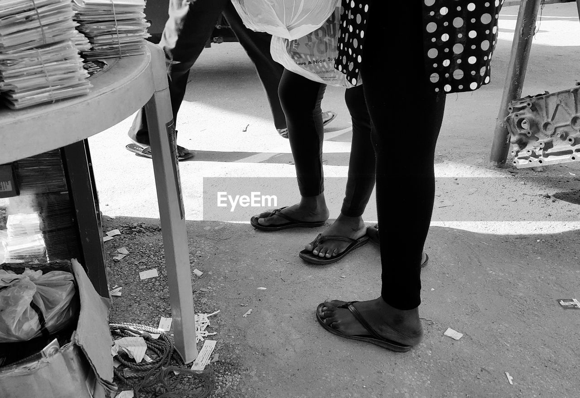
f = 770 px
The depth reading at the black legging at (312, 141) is 7.1 feet.
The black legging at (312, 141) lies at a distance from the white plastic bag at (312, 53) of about 1.2 feet.
